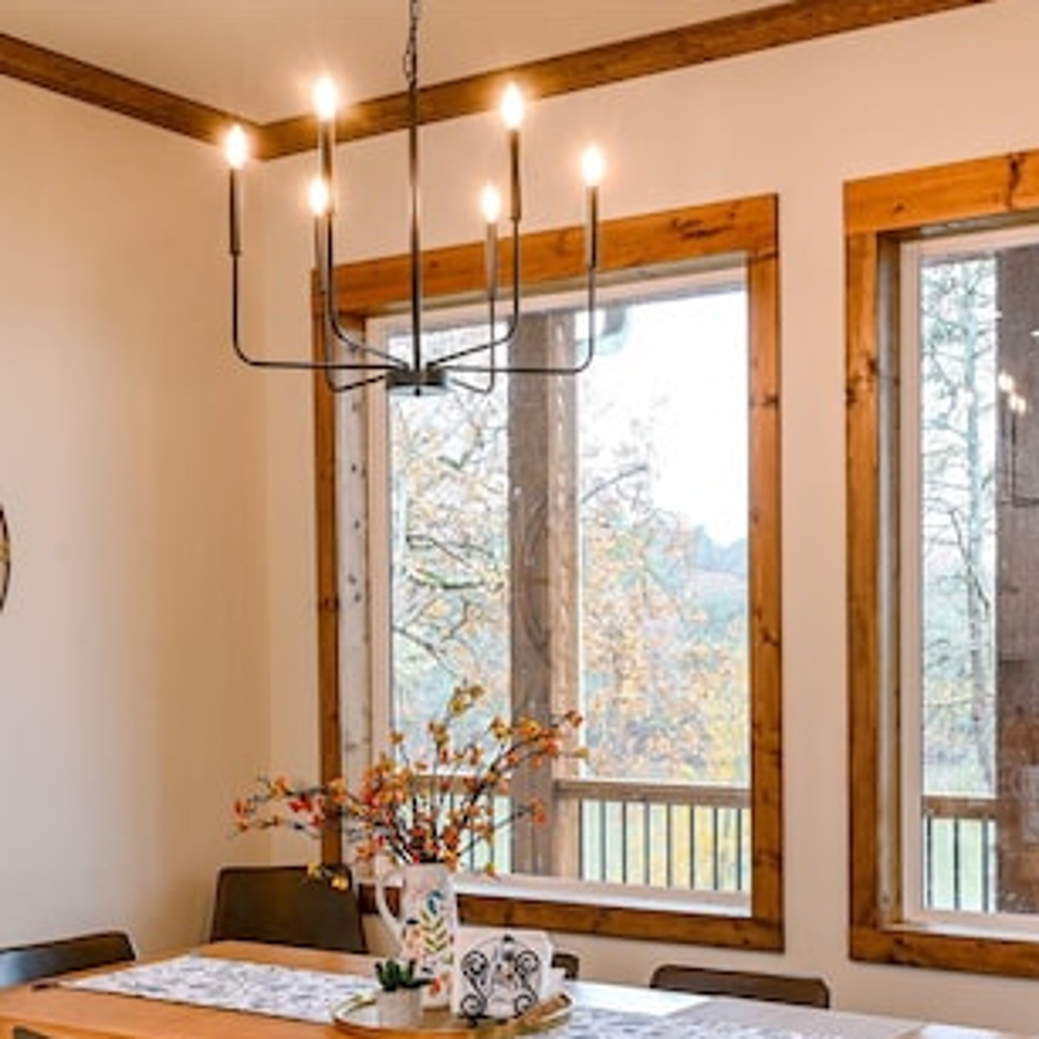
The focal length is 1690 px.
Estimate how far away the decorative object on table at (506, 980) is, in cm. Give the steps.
Edge pixels: (452, 979), (562, 979)
Actual size ~ 19.4 cm
Size in the image = 562 - 452 = 110 px
Depth = focal length * actual size / size in the image = 1690 * 19.4 / 110 = 298.1 cm
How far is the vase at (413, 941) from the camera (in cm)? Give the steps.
Edge pixels: (413, 863), (429, 1007)
Actual size ~ 26.1 cm
Size in the image = sqrt((429 - 413)**2 + (1007 - 863)**2) = 145 px
Depth = focal length * actual size / size in the image = 1690 * 26.1 / 145 = 304.2 cm
